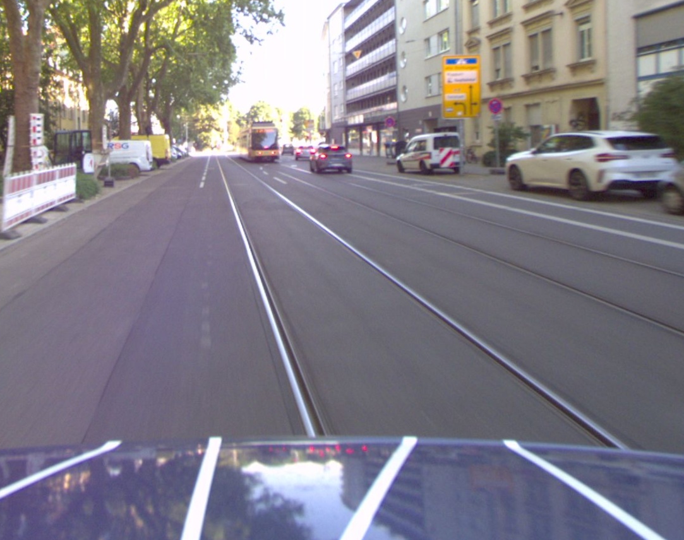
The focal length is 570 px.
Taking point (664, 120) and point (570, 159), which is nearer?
point (570, 159)

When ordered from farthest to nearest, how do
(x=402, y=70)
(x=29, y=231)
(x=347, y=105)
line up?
(x=347, y=105) > (x=402, y=70) > (x=29, y=231)

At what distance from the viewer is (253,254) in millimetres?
8607

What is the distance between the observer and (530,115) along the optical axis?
30318mm

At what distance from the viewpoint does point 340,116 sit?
229ft

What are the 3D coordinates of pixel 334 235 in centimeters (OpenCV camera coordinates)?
(-23, -64, 1027)

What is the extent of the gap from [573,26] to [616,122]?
4956 mm

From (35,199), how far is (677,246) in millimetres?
11407

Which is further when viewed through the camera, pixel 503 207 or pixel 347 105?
pixel 347 105

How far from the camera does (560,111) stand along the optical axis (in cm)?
2769

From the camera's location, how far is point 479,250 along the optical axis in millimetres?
9059

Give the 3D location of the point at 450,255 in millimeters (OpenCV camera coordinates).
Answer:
(1364, -264, 8580)

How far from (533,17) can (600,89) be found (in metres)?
5.77

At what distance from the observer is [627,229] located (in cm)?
1135

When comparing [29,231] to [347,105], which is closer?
[29,231]

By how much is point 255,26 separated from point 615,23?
20881 millimetres

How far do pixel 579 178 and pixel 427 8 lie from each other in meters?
30.8

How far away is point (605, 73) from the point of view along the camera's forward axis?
80.6 feet

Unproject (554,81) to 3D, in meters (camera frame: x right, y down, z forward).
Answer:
(9.32, -8.77, 27.78)

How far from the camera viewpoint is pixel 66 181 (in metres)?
14.0

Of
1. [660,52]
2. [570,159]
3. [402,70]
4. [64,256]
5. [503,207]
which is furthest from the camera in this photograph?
[402,70]

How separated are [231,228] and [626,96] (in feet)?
61.5

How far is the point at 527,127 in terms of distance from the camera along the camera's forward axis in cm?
3046
